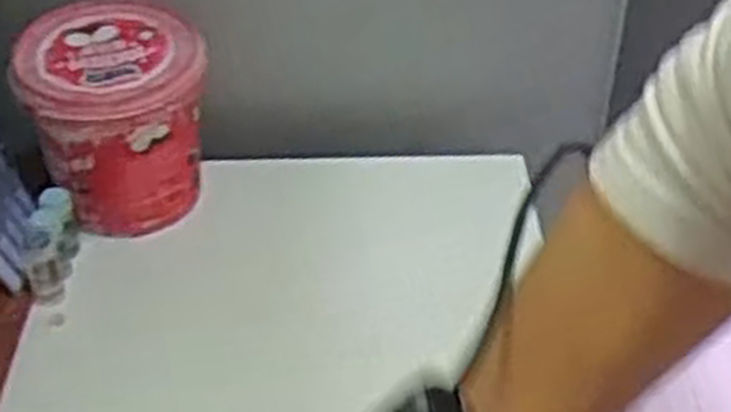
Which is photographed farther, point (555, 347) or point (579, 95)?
point (579, 95)

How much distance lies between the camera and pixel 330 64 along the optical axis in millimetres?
894

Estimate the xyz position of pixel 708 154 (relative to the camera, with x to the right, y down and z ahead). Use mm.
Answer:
(104, -16, 335)

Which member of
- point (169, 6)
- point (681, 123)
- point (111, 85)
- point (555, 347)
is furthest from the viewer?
point (169, 6)

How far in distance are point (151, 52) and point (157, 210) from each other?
117 mm

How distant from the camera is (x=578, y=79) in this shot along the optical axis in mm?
902

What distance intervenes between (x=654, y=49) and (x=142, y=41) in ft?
1.346

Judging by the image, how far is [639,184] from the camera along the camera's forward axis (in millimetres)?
349

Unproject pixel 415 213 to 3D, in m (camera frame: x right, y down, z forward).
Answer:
(0.041, 0.006, 0.900)

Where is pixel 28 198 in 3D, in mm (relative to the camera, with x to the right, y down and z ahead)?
(-241, -5, 780)

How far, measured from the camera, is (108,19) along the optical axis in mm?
806

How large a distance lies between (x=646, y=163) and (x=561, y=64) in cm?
56.2

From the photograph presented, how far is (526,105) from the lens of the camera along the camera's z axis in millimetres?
911

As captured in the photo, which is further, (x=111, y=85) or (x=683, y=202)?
(x=111, y=85)

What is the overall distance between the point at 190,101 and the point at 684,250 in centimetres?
47.7

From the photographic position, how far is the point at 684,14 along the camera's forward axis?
2.908 ft

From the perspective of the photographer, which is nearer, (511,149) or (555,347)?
(555,347)

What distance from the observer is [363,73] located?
2.951 ft

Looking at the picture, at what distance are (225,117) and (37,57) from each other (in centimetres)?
17.9

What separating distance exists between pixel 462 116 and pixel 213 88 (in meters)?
0.206

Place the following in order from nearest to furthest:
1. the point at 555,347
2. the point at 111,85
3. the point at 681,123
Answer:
the point at 681,123 < the point at 555,347 < the point at 111,85

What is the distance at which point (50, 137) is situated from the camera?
29.80 inches

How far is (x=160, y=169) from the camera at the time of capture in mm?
790
